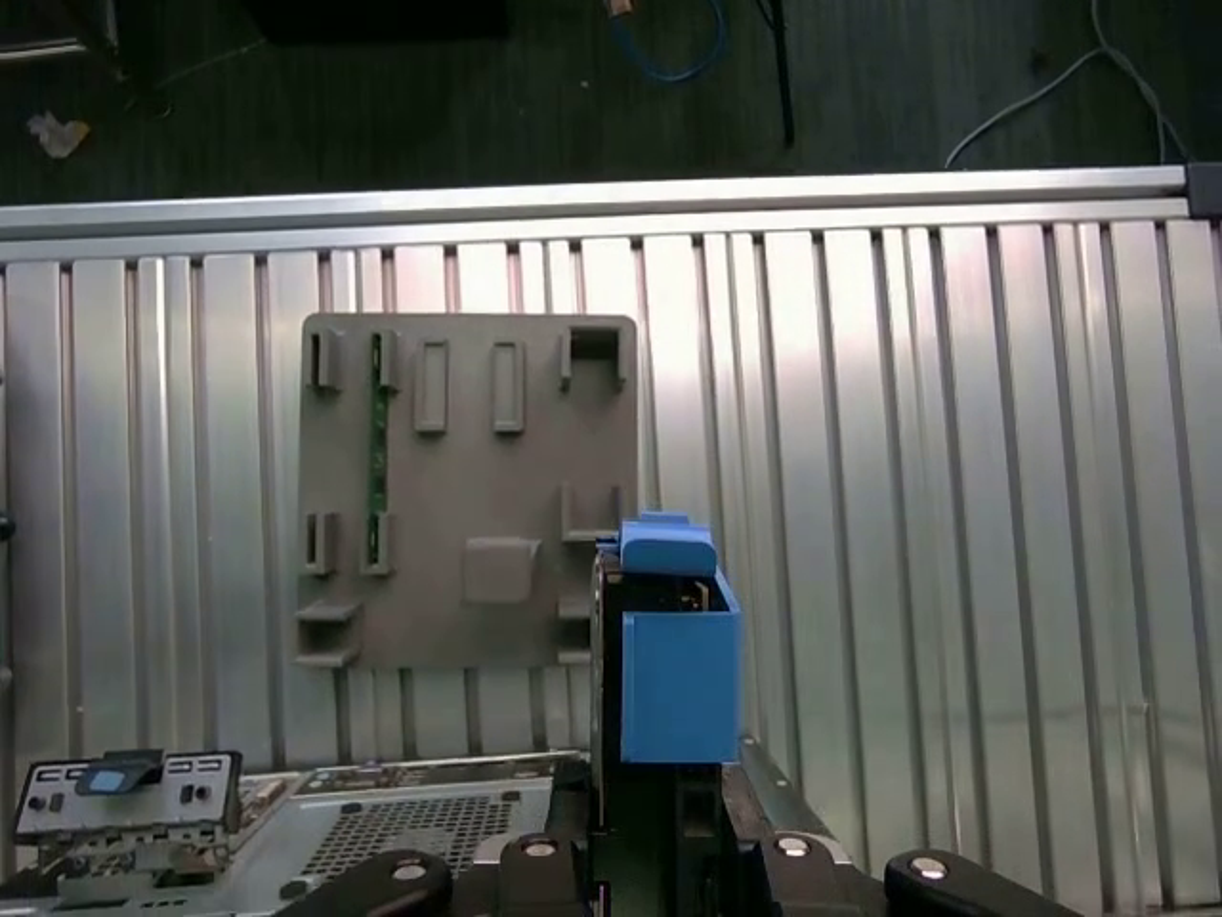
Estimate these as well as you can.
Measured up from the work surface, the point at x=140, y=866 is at 0.13 meters.
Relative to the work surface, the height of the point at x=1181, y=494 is 0.00 meters.
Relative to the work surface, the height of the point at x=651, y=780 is 0.34 meters.
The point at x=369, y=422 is 0.02 meters above the work surface.
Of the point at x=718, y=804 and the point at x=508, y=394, the point at x=508, y=394 is lower.
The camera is 0.48 meters above the work surface.
